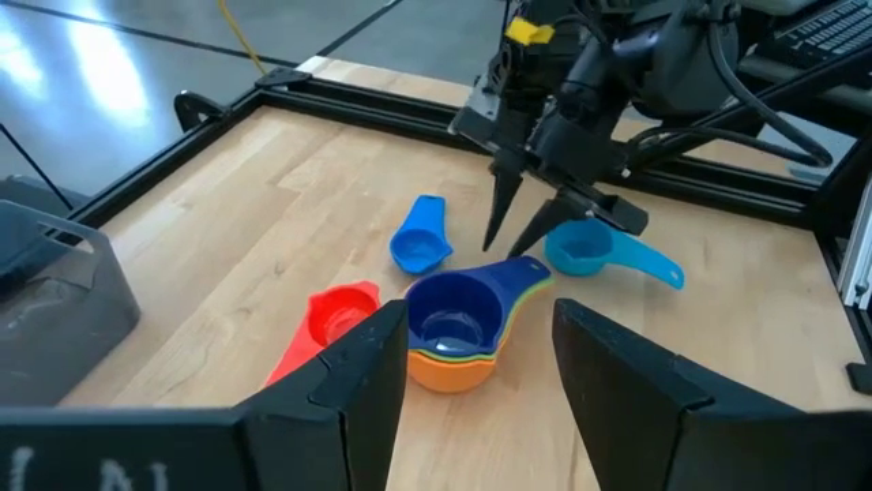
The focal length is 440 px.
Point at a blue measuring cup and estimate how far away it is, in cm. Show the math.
Location: (418, 243)
Endpoints: (391, 239), (445, 231)
Size in pixels = √((445 - 391)² + (239 - 231)²) = 55 px
Real size ≈ 5.4 cm
Depth = focal length · real size / size in pixels = 440 · 5.4 / 55 = 43.2 cm
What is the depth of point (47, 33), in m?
2.95
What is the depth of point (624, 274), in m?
0.44
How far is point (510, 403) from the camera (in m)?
0.34
